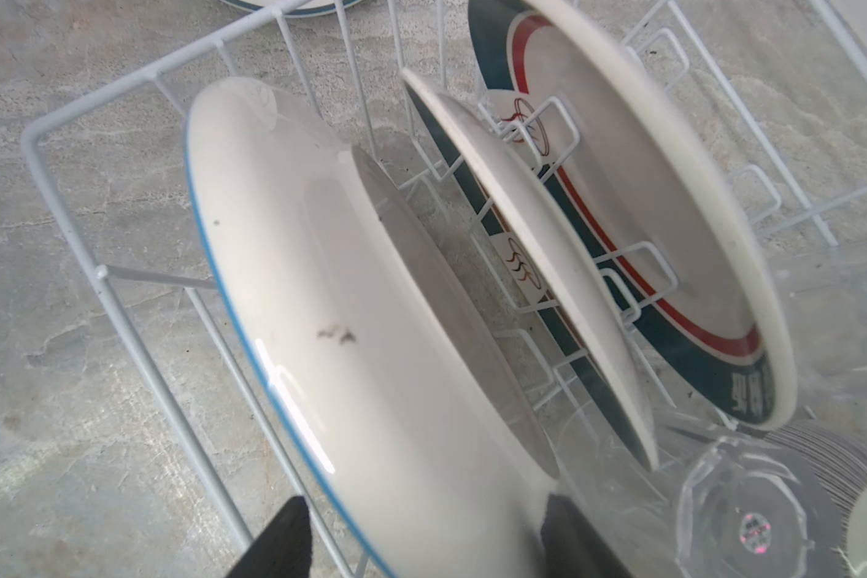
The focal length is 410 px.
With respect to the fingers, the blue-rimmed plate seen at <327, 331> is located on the left.
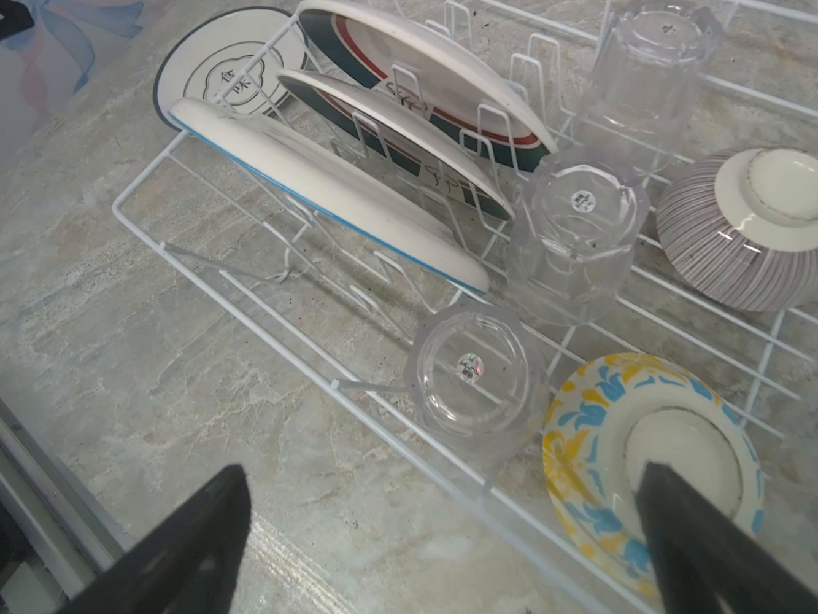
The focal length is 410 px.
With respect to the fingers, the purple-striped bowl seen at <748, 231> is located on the right.
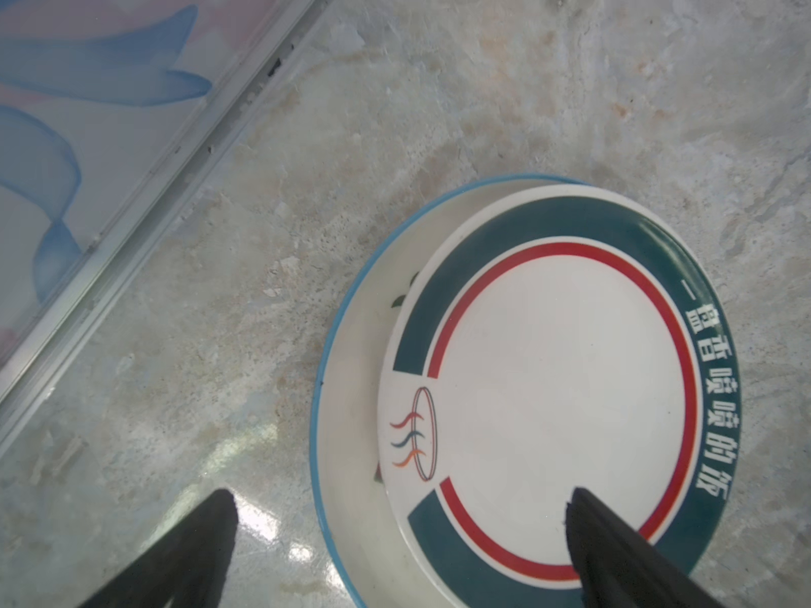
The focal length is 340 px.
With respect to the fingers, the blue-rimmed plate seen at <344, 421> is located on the left.
